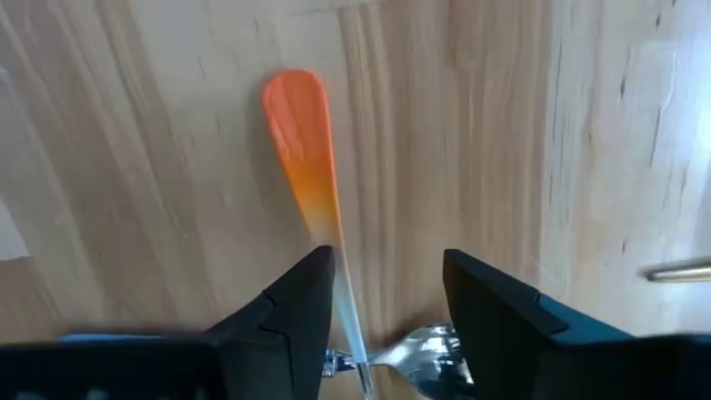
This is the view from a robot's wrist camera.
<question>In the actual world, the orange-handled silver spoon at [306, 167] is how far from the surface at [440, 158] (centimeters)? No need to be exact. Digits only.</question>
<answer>4</answer>
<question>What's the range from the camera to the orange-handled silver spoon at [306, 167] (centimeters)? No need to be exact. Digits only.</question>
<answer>11</answer>
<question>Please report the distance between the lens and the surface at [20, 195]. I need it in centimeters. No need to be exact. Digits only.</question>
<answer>10</answer>
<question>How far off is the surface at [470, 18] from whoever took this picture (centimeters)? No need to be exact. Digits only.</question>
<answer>10</answer>
